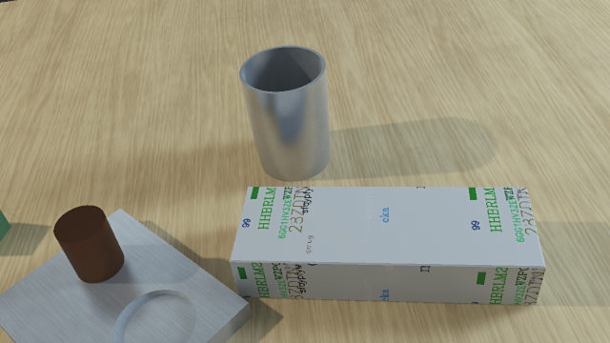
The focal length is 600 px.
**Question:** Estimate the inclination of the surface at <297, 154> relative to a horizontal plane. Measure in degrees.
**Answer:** 87°

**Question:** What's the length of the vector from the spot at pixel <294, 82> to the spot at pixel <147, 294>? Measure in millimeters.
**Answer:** 184mm

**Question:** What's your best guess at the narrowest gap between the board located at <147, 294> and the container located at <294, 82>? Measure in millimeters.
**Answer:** 93mm

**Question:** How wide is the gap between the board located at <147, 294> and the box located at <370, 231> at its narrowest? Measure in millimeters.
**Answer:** 5mm

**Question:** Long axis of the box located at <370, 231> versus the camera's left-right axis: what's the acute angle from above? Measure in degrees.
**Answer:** 6°

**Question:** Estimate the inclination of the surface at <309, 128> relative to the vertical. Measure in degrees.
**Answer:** 1°

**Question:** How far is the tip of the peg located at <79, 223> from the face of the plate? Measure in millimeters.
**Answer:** 38mm

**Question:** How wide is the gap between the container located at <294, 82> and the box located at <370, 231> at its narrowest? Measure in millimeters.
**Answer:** 39mm

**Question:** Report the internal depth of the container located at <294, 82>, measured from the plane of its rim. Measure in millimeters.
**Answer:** 73mm

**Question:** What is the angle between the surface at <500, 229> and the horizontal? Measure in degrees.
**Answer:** 0°

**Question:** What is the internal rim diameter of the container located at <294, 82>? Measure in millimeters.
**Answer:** 54mm

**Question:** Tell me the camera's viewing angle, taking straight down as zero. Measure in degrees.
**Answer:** 48°

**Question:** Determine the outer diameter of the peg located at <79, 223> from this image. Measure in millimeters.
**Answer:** 30mm

